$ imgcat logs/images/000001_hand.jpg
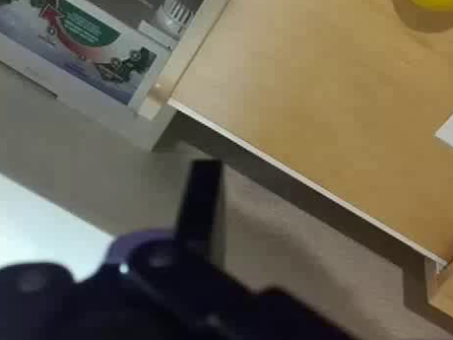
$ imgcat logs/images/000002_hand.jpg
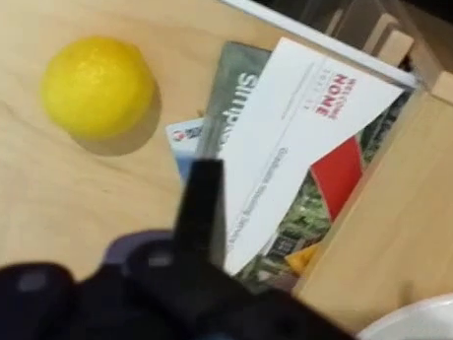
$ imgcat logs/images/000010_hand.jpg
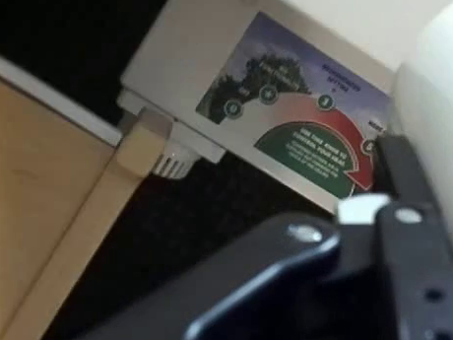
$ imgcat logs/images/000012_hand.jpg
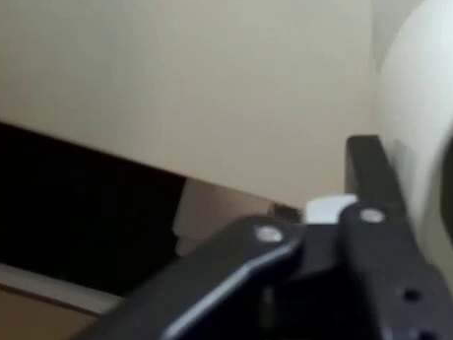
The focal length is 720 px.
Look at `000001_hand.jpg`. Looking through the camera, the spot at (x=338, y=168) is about seventy-two centimetres away.
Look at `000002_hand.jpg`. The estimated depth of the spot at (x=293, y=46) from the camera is fifty centimetres.
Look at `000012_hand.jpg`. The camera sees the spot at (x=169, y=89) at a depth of twenty-two centimetres.
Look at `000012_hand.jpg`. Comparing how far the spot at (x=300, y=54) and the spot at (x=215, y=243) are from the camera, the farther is the spot at (x=300, y=54).
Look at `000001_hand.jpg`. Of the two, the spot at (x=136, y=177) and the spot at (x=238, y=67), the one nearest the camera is the spot at (x=238, y=67).
